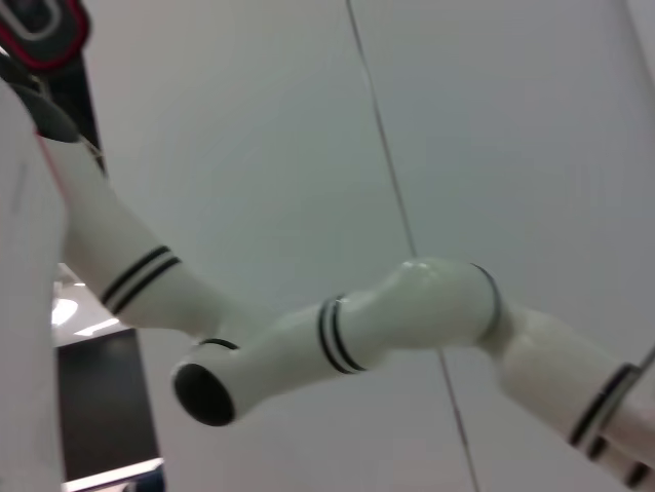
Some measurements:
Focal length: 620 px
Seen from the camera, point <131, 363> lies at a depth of 377.1 centimetres.
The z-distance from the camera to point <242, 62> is 91.8 centimetres.
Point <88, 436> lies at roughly 372.0 centimetres from the camera.
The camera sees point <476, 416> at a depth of 82.5 centimetres.
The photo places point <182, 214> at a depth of 87.6 centimetres.
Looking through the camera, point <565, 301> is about 84.9 centimetres away.
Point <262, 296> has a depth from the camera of 85.4 centimetres.
